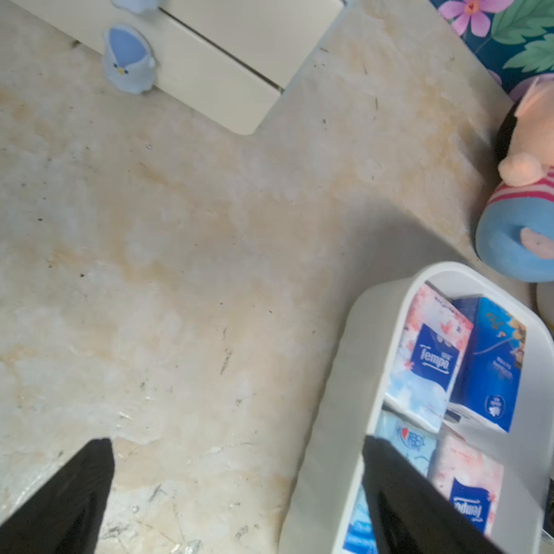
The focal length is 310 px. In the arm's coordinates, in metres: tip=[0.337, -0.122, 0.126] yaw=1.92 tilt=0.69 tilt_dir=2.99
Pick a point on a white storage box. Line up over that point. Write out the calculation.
White storage box: pixel (329, 478)
Spot straight below the gripper: (181, 384)
Gap right in the picture ≈ 0.080 m
Gap up in the picture ≈ -0.048 m
Picture right, in the arm's axes = (cos(yaw), sin(yaw)) = (cos(1.92), sin(1.92)) = (-0.342, 0.940)
Picture up, in the arm's axes = (-sin(yaw), cos(yaw)) = (-0.940, -0.342)
Move = gap right · picture right + gap up · picture up = 0.080 · (-0.342, 0.940) + (-0.048) · (-0.940, -0.342) = (0.018, 0.092) m
Target = tip + move = (0.337, -0.122) + (0.018, 0.092) = (0.355, -0.030) m
Distance to move = √(0.018² + 0.092²) = 0.094 m
Lined up to begin with (within 0.02 m)? 0.094 ≥ 0.02, so no
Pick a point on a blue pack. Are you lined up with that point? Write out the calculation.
Blue pack: pixel (486, 387)
Spot straight below the gripper: (181, 384)
Gap right in the picture ≈ 0.187 m
Gap up in the picture ≈ -0.003 m
Picture right, in the arm's axes = (cos(yaw), sin(yaw)) = (cos(1.92), sin(1.92)) = (-0.342, 0.940)
Picture up, in the arm's axes = (-sin(yaw), cos(yaw)) = (-0.940, -0.342)
Move = gap right · picture right + gap up · picture up = 0.187 · (-0.342, 0.940) + (-0.003) · (-0.940, -0.342) = (-0.061, 0.177) m
Target = tip + move = (0.337, -0.122) + (-0.061, 0.177) = (0.276, 0.055) m
Distance to move = √((-0.061)² + 0.177²) = 0.187 m
Lined up (within 0.02 m)? 0.187 ≥ 0.02, so no
